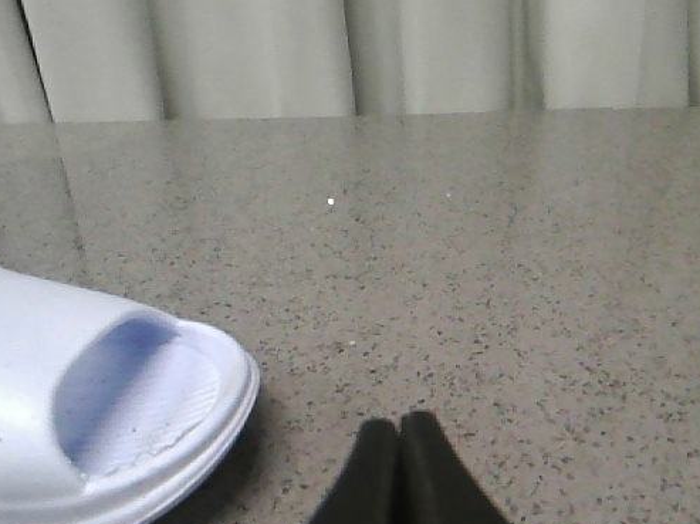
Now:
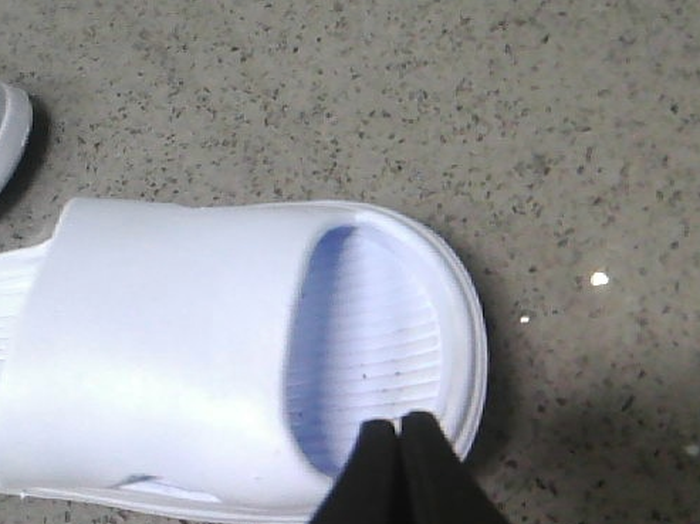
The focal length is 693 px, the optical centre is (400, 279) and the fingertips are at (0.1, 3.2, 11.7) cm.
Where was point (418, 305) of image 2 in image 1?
[208, 380]
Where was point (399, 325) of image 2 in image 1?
[184, 394]
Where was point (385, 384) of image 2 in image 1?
[151, 433]
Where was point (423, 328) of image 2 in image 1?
[203, 394]
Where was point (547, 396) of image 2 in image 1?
[293, 483]
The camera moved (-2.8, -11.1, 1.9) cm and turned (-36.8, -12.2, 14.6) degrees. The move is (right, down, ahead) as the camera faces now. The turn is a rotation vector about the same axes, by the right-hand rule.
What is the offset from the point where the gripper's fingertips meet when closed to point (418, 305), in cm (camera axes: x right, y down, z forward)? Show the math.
Same point in image 1: (208, 380)
Lens distortion: small
Corrected for the turn = (208, 380) rotated by (36.8, 12.2, -14.6) degrees = (324, -57)
Parallax in y = -57 - 305 = -362 px
Pixels from centre = -57 - 279 = -336 px
Depth = (focal length * move down - pixels from centre * move ahead) / parallax = (693 * (-11.1) - (-336) * 1.9) / (-362) = (-7692.3 - (-638.4)) / (-362) = -7053.9 / (-362) = 19.5 cm
Right of the camera = (x - centre x) * depth / focal length = (418 - 400) * 19.5 / 693 = 0.5 cm
Down from the camera = (y - centre y) * depth / focal length = (305 - 279) * 19.5 / 693 = 0.7 cm
From the fingertips = (right, down, depth) - fingertips = (0.5, 0.7, 19.5) - (0.1, 3.2, 11.7) = (0.4, -2.5, 7.8) cm
Between the fingers? no
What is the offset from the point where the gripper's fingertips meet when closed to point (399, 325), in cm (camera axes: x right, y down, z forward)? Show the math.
Same point in image 1: (184, 394)
Lens distortion: small
Corrected for the turn = (184, 394) rotated by (36.8, 12.2, -14.6) degrees = (307, -34)
Parallax in y = -34 - 325 = -359 px
Pixels from centre = -34 - 279 = -313 px
Depth = (focal length * move down - pixels from centre * move ahead) / parallax = (693 * (-11.1) - (-313) * 1.9) / (-359) = (-7692.3 - (-594.7)) / (-359) = -7097.6 / (-359) = 19.8 cm
Right of the camera = (x - centre x) * depth / focal length = (399 - 400) * 19.8 / 693 = 0.0 cm
Down from the camera = (y - centre y) * depth / focal length = (325 - 279) * 19.8 / 693 = 1.3 cm
From the fingertips = (right, down, depth) - fingertips = (0.0, 1.3, 19.8) - (0.1, 3.2, 11.7) = (-0.1, -1.9, 8.1) cm
Between the fingers? no
